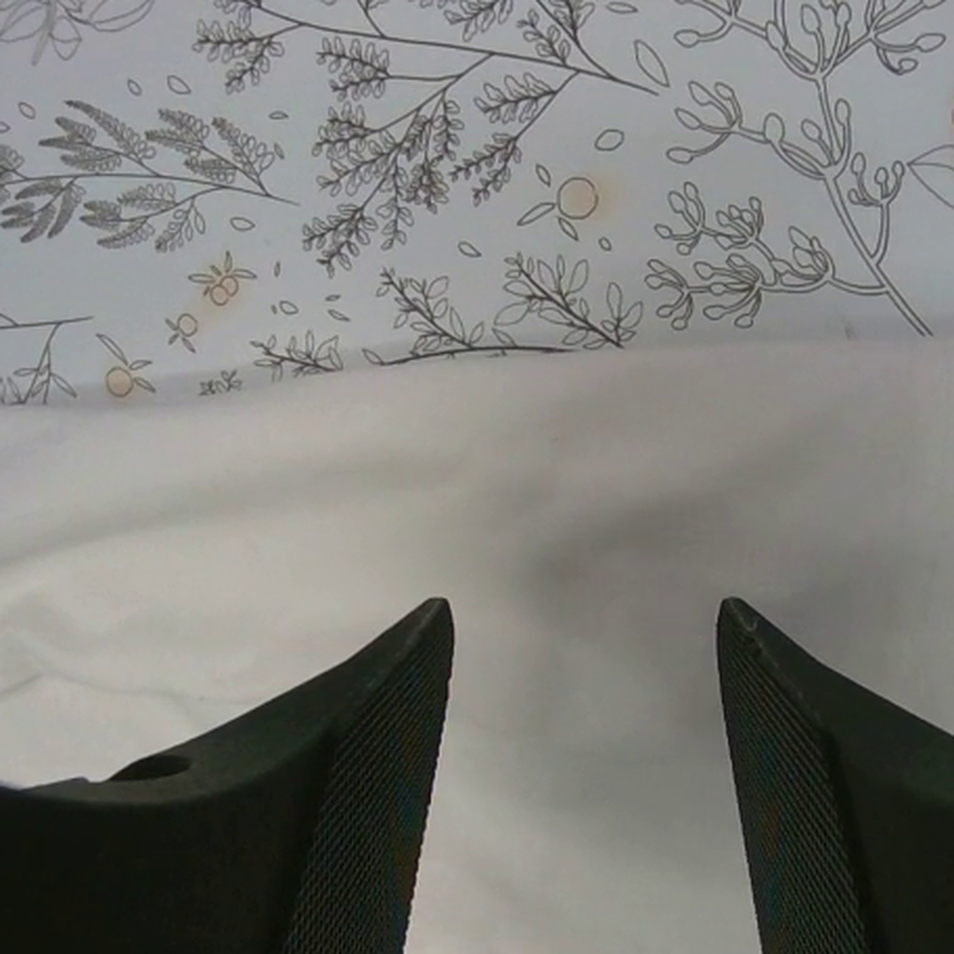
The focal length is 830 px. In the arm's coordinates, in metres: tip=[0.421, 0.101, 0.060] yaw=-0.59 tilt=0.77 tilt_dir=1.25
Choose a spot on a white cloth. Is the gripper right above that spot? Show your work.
White cloth: pixel (141, 570)
Where the gripper would land: (634, 569)
Offset right in the picture ≈ -0.138 m
Offset up in the picture ≈ -0.007 m
Picture right, in the arm's axes = (cos(yaw), sin(yaw)) = (cos(-0.59), sin(-0.59)) = (0.831, -0.556)
Picture up, in the arm's axes = (-sin(yaw), cos(yaw)) = (0.556, 0.831)
Move = offset right × picture right + offset up × picture up = -0.138 × (0.831, -0.556) + (-0.007) × (0.556, 0.831) = (-0.119, 0.071) m
New position = tip + move = (0.421, 0.101) + (-0.119, 0.071) = (0.302, 0.172) m
Distance to move = √((-0.119)² + 0.071²) = 0.139 m
Lined up (within 0.02 m)? 0.139 ≥ 0.02, so no
